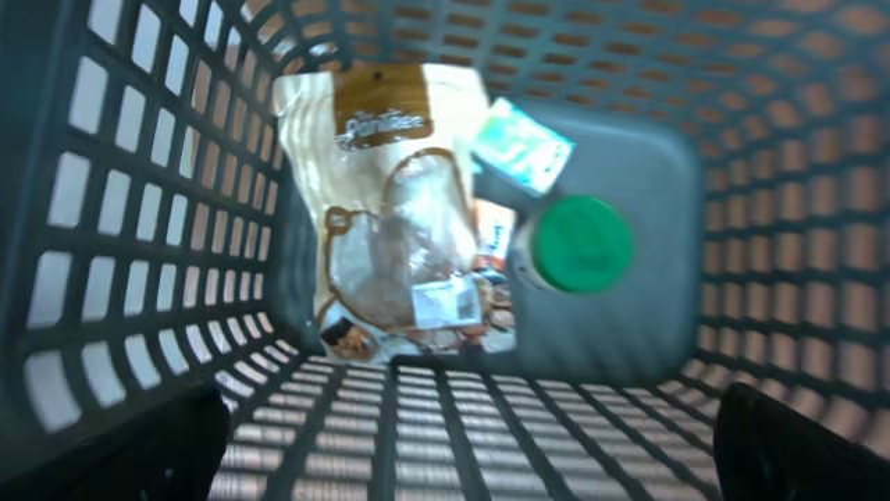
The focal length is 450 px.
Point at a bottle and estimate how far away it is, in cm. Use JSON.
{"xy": [584, 244], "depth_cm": 30.2}
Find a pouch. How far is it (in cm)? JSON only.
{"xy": [397, 209], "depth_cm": 32.7}
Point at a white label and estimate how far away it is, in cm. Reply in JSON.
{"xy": [447, 301], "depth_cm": 33.6}
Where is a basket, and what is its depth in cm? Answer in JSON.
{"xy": [124, 209], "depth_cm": 18.8}
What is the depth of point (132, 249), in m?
0.195
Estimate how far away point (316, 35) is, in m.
0.316
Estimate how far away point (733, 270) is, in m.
0.348
